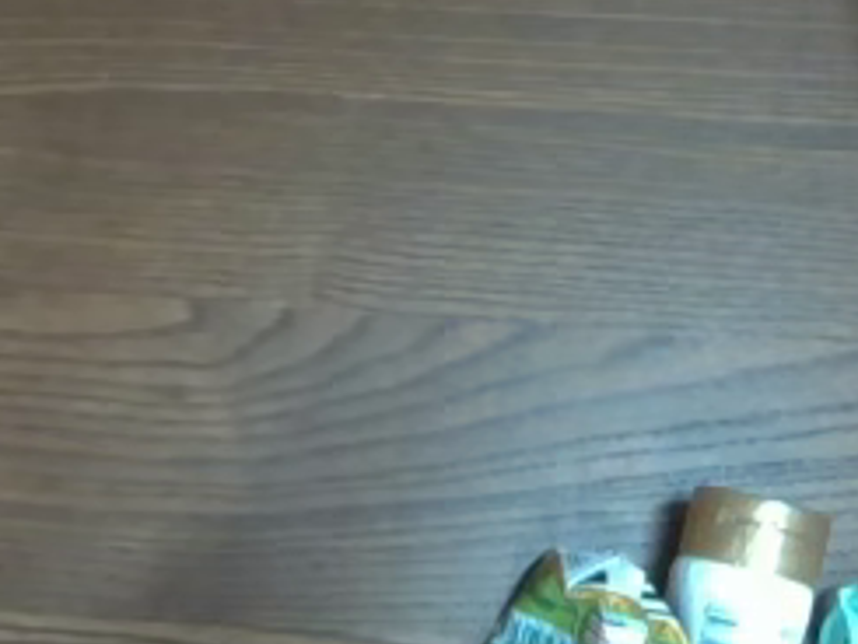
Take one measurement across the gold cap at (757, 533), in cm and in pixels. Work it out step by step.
Real size ≈ 4.6 cm
Edge pixels: (688, 517), (824, 550)
Apparent size = √((824 − 688)² + (550 − 517)²) = 140 px
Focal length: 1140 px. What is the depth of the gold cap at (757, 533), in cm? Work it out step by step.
Distance from the camera = focal length × real size / apparent size = 1140 × 4.6 / 140 = 37.5 cm
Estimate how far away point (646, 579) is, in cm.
42.2
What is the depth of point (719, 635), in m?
0.37
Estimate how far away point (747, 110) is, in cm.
46.3
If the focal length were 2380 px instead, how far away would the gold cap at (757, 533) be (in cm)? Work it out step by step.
Distance from the camera = focal length × real size / apparent size = 2380 × 4.6 / 140 = 78.2 cm
